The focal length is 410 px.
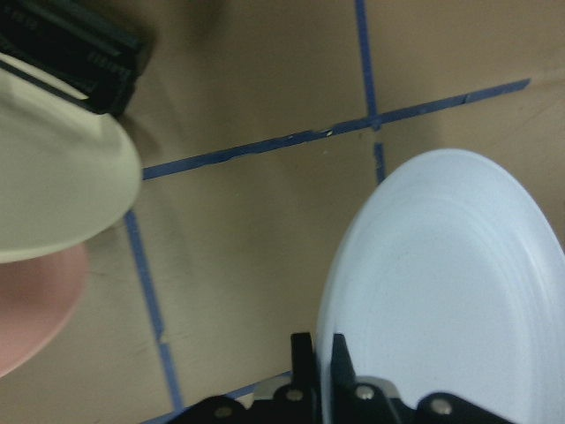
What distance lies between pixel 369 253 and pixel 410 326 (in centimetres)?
4.5

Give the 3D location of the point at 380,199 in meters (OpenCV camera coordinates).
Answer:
(0.041, -0.005, 0.187)

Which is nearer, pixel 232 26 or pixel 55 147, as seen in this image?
pixel 55 147

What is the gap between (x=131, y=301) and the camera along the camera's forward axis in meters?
0.388

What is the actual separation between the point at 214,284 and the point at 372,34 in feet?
0.925

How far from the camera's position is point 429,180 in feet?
0.657

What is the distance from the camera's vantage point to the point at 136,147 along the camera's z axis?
0.356 metres

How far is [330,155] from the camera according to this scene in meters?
0.405

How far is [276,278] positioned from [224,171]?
0.402 ft

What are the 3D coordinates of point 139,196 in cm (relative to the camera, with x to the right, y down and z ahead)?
(-13.4, -1.3, 36.6)

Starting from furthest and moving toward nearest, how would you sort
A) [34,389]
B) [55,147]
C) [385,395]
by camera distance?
1. [34,389]
2. [55,147]
3. [385,395]

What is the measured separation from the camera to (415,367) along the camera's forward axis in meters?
0.204

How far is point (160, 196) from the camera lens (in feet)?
1.219

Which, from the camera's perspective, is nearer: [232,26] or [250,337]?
[232,26]

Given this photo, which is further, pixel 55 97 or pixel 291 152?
pixel 291 152

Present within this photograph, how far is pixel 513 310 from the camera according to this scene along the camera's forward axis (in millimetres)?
231

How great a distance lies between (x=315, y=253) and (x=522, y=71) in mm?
293

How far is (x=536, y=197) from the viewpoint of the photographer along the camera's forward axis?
1.585 ft

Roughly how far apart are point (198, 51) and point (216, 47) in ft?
0.053

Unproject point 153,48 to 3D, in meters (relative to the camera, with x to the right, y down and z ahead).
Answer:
(-0.112, -0.134, 0.339)

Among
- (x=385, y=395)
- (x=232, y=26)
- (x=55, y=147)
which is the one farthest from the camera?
(x=232, y=26)

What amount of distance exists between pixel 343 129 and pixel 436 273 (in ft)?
0.728

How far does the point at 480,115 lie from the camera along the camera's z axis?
0.438m
